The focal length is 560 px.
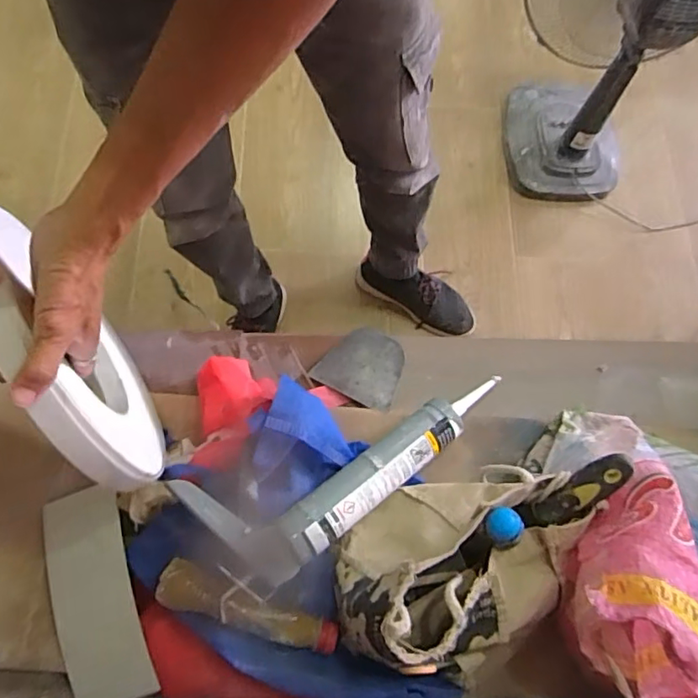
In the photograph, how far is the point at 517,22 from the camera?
147.5 centimetres

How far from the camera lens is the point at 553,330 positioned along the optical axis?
1182 mm

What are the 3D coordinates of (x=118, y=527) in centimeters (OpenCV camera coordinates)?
(-24.6, 19.1, 59.5)

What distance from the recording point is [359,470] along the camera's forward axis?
592mm

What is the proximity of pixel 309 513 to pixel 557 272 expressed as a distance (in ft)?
2.936

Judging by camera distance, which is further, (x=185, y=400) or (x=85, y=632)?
(x=185, y=400)

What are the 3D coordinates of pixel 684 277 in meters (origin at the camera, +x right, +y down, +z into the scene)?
(0.745, -0.158, 1.248)

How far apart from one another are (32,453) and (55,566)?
0.126 m

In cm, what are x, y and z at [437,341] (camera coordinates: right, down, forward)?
(11.8, -1.0, 74.4)

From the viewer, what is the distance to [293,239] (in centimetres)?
122.2

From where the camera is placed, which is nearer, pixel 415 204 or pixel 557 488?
pixel 557 488

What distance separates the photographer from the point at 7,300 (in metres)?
0.387

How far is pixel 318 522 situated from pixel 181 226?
1.384 feet

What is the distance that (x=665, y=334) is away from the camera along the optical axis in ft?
3.945

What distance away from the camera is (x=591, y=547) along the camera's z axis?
52.1cm

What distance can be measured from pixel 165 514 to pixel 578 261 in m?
1.039

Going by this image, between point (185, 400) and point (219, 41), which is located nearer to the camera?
point (219, 41)

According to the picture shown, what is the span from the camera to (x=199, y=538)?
0.559m

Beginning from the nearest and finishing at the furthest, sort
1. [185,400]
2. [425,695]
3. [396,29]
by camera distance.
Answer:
[425,695] < [396,29] < [185,400]

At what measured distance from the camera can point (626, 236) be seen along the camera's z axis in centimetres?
128.5

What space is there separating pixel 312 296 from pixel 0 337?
0.816 meters

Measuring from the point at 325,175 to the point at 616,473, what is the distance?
967mm

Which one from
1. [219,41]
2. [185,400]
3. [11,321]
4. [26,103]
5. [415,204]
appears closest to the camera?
[219,41]
